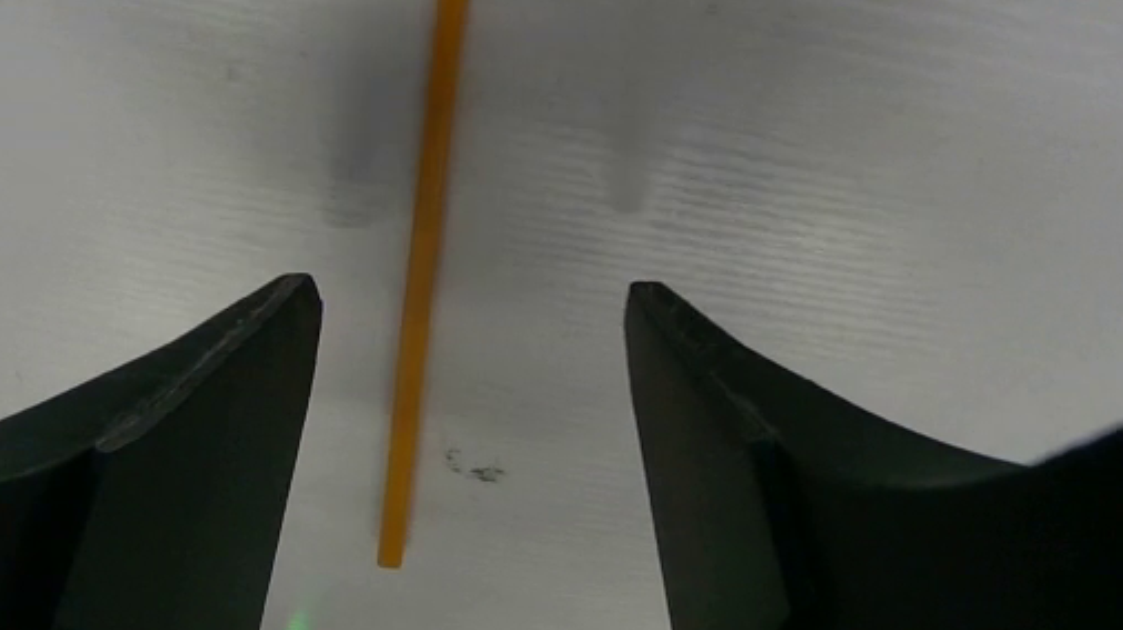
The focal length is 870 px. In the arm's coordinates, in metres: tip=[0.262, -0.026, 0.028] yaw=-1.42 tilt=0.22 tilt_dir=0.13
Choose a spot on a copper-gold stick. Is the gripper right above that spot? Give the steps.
Copper-gold stick: pixel (425, 207)
Where the gripper would land: (474, 237)
Offset right in the image ~ -0.008 m
Offset up in the image ~ 0.007 m
Image right, in the arm's axes = (cos(yaw), sin(yaw)) = (cos(-1.42), sin(-1.42)) = (0.150, -0.989)
Image up, in the arm's axes = (-sin(yaw), cos(yaw)) = (0.989, 0.150)
Move = offset right * image right + offset up * image up = -0.008 * (0.150, -0.989) + 0.007 * (0.989, 0.150) = (0.006, 0.009) m
Target = tip + move = (0.262, -0.026) + (0.006, 0.009) = (0.268, -0.017) m
Distance to move = sqrt(0.006**2 + 0.009**2) = 0.011 m
Lined up (within 0.02 m)? 0.011 < 0.02, so yes
